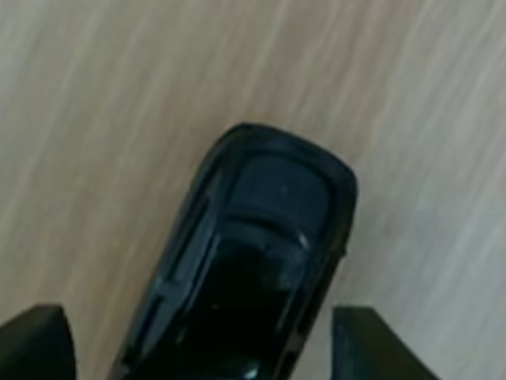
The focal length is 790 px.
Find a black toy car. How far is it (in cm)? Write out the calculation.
Location: (229, 307)
Endpoints: (148, 294), (296, 357)
Size in pixels = √((296 - 148)² + (357 - 294)²) = 161 px
Real size ≈ 2.6 cm
Depth = focal length · real size / size in pixels = 790 · 2.6 / 161 = 12.8 cm
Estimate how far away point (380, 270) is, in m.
0.15
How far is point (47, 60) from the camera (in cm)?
14.2
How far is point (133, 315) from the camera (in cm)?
14.4
